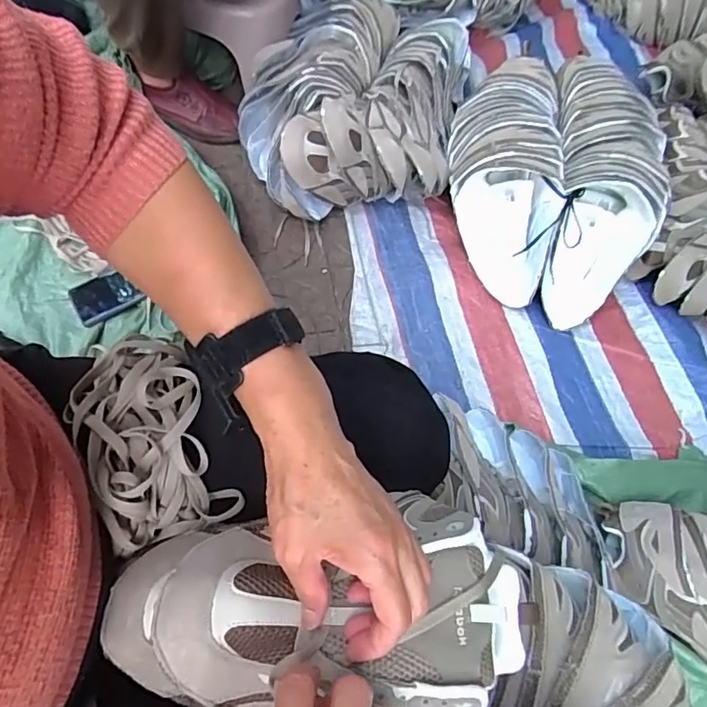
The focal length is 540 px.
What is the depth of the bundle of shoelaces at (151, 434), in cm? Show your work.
Opposite edges: (122, 339), (197, 530)
True span ≈ 15.3 cm
Apparent span = √((197 − 122)² + (530 − 339)²) = 205 px
Distance = focal length × true span ÷ apparent span = 540 × 15.3 ÷ 205 = 40.3 cm
